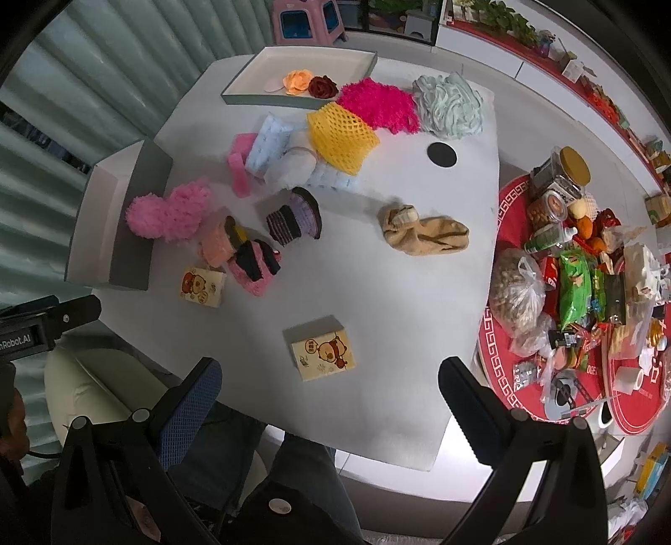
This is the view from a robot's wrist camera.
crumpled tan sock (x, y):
(424, 235)
